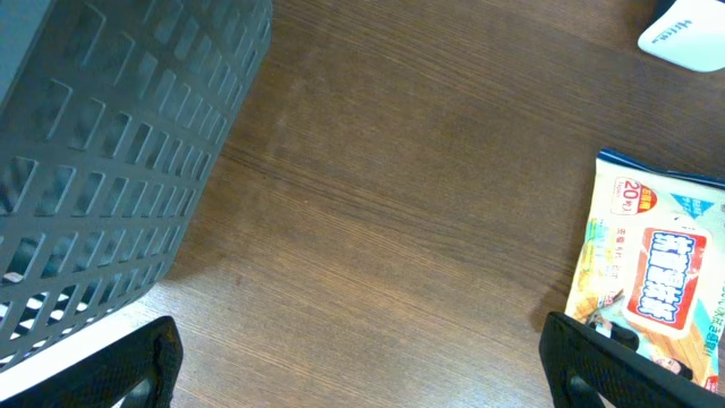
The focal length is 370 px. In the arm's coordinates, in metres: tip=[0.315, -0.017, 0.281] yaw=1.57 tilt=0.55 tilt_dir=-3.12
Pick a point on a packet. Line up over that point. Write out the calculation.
Packet: at (648, 288)
Spot straight below the gripper: (364, 263)
Error right in the image ≈ 0.279 m
Error up in the image ≈ -0.021 m
Image right, in the arm's axes = (cos(yaw), sin(yaw)) = (cos(1.57), sin(1.57)) = (0.001, 1.000)
Image up, in the arm's axes = (-sin(yaw), cos(yaw)) = (-1.000, 0.001)
Move = error right × image right + error up × image up = 0.279 × (0.001, 1.000) + (-0.021) × (-1.000, 0.001) = (0.021, 0.279) m
Target = tip + move = (0.315, -0.017) + (0.021, 0.279) = (0.336, 0.262) m
Length of the move = √(0.021² + 0.279²) = 0.280 m
Lined up already (within 0.02 m)? 0.280 ≥ 0.02, so no
